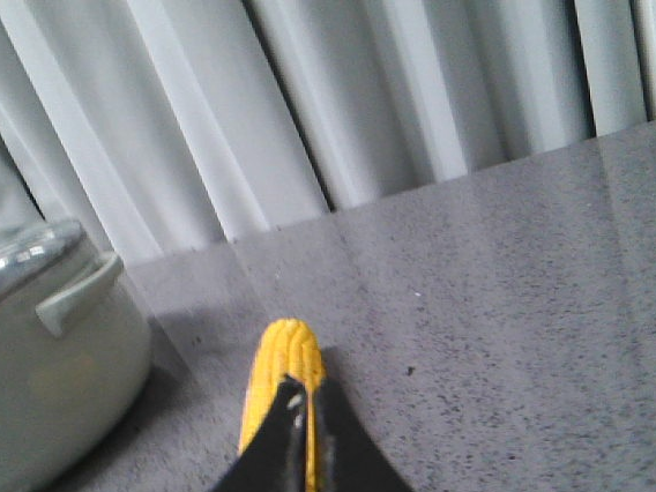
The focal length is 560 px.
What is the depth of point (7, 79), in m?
0.72
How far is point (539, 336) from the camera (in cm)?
34.9
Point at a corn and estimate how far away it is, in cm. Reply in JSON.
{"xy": [288, 351], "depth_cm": 35.4}
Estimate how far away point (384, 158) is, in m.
0.69
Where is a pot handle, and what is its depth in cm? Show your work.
Pixel: (73, 303)
Edges: (44, 325), (119, 257)
Size in pixels = √((119 - 44)² + (325 - 257)²) = 101 px
True size ≈ 6.4 cm
Distance from the camera = focal length · true size / size in pixels = 560 · 6.4 / 101 = 35.5 cm
